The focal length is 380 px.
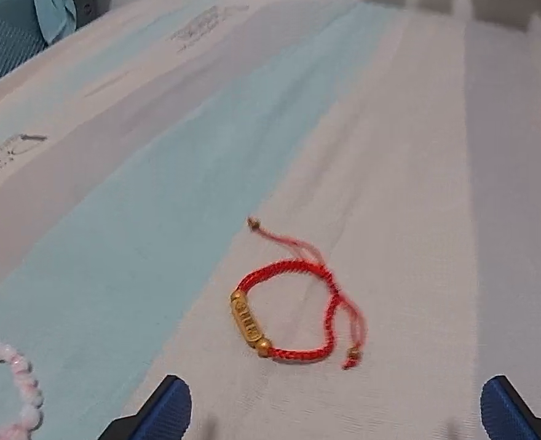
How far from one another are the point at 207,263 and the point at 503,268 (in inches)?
7.06

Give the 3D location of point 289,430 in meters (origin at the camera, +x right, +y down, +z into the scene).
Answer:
(0.005, 0.084, 0.135)

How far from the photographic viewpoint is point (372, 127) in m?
0.352

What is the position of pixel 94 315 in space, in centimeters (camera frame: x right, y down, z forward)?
(-10.0, 4.8, 19.1)

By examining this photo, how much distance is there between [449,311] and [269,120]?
0.260 metres

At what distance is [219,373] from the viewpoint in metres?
0.159

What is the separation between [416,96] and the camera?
415 mm

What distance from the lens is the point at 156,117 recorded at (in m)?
0.402

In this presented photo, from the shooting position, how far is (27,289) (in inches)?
8.28

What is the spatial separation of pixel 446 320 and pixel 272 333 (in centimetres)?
8.8

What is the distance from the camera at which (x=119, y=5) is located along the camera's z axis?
1035mm

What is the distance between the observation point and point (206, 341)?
0.173 meters

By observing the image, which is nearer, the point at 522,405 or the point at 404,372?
the point at 522,405

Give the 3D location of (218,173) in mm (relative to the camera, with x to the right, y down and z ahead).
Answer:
(-41, -36, 295)

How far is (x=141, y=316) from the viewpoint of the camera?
18.8cm

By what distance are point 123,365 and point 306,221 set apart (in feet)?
0.461

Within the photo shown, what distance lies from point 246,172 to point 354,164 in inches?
3.37

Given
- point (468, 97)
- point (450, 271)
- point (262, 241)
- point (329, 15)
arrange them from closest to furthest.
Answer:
point (450, 271) → point (262, 241) → point (468, 97) → point (329, 15)

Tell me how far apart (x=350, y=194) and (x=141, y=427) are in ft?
0.707

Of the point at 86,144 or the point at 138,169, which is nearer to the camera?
the point at 138,169

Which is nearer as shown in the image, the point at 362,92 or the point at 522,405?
the point at 522,405

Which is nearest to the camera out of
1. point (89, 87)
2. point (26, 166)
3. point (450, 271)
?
point (450, 271)

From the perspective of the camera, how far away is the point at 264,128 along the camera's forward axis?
356mm
